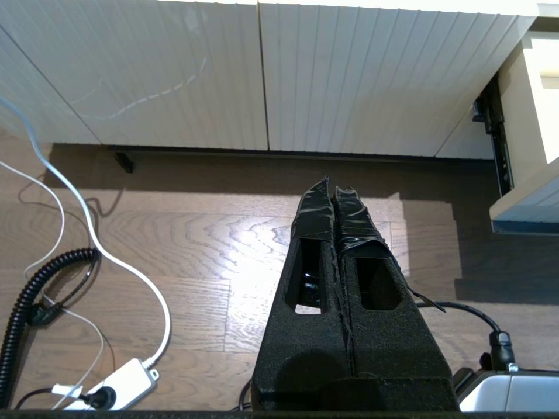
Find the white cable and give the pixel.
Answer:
(93, 234)

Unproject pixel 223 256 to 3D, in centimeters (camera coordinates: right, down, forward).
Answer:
(-10.9, 9.2, 75.3)

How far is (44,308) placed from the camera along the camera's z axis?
708 millimetres

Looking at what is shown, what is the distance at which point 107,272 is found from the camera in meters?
0.74

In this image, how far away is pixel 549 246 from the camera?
74.7cm

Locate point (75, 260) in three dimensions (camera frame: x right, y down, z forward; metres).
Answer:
(-0.379, 0.096, 0.721)

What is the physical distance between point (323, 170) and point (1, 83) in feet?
1.84

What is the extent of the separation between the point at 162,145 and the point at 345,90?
392 millimetres

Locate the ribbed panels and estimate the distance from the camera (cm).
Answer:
(199, 75), 51.3 cm

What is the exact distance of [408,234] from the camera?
2.508 ft

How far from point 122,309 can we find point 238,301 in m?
0.21

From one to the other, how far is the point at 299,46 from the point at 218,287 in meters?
0.46

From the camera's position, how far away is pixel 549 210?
17.10 inches

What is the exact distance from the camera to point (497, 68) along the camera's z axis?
1.544 feet

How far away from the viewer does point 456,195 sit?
2.603 feet

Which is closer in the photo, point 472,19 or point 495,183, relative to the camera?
point 472,19

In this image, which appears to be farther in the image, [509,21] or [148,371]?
[148,371]

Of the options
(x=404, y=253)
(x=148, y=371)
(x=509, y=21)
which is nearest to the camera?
(x=509, y=21)

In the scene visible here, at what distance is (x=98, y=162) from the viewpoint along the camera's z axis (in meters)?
0.83
